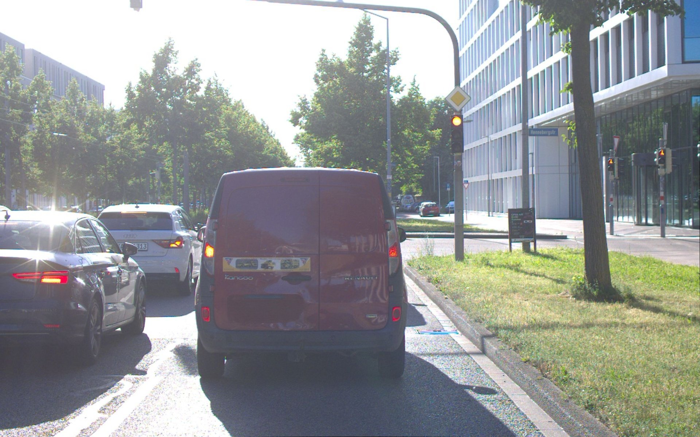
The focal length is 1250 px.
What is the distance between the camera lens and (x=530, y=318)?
14271mm

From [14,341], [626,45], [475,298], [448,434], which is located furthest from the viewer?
[626,45]

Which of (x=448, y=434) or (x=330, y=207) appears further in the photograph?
(x=330, y=207)

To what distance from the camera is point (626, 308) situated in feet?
50.5

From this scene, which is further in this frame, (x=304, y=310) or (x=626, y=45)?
(x=626, y=45)

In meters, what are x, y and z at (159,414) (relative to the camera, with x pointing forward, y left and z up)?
(8.92, 1.34, -1.42)

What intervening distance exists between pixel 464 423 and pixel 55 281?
12.9 feet

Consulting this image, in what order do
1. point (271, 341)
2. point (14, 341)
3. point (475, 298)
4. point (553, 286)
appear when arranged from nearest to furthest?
point (271, 341) < point (14, 341) < point (475, 298) < point (553, 286)

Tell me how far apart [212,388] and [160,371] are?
47.0 inches

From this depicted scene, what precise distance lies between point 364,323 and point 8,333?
9.80 ft

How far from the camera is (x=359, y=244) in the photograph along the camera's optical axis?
9.97 meters

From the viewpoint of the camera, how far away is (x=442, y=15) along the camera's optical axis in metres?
26.7

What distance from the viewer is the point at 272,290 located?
32.5ft

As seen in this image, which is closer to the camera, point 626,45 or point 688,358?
point 688,358

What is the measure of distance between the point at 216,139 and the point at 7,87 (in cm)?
1267

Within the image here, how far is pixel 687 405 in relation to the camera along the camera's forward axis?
8393mm

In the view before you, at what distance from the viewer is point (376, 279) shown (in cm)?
1001

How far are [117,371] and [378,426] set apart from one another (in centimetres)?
362

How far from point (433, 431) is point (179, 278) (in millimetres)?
11067

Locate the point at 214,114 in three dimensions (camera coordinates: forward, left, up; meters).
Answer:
(71.04, 7.58, 5.62)

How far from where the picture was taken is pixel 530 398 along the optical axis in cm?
965

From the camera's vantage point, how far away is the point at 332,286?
9.98 meters

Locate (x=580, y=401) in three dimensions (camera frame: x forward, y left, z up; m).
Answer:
(8.80, -1.64, -1.31)
